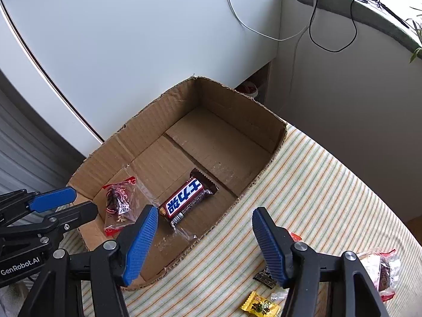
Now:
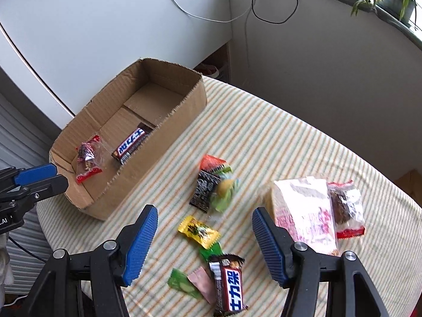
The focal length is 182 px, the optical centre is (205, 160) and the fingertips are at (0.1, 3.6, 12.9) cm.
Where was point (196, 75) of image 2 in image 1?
[277, 121]
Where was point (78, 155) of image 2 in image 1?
[108, 204]
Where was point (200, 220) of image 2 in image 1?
[263, 295]
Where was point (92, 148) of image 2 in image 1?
[125, 193]
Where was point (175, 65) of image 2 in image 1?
[246, 99]
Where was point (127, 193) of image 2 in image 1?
[175, 258]
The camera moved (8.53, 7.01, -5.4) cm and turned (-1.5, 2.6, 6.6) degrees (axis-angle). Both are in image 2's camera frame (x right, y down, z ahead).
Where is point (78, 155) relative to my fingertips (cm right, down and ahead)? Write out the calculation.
Same point in image 1: (108, 204)
Lens distortion: too large to triangulate
Estimated depth ~ 24.7 cm
Right of the camera ~ -20.8 cm
Down from the camera ~ -0.9 cm
Offset = (right, down, depth) - fingertips = (-20.8, -0.9, 24.7) - (0.1, 3.6, 12.9) = (-20.9, -4.5, 11.8) cm
Is that point where the fingertips would close? no
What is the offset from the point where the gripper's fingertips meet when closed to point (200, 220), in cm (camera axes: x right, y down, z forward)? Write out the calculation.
Same point in image 1: (263, 295)
Lens distortion: too large to triangulate
Estimated depth ~ 22.5 cm
Right of the camera ~ -0.6 cm
Down from the camera ~ 7.6 cm
Offset = (right, down, depth) - fingertips = (-0.6, 7.6, 22.5) - (0.1, 3.6, 12.9) = (-0.7, 4.0, 9.6) cm
Is that point where the fingertips would close? no
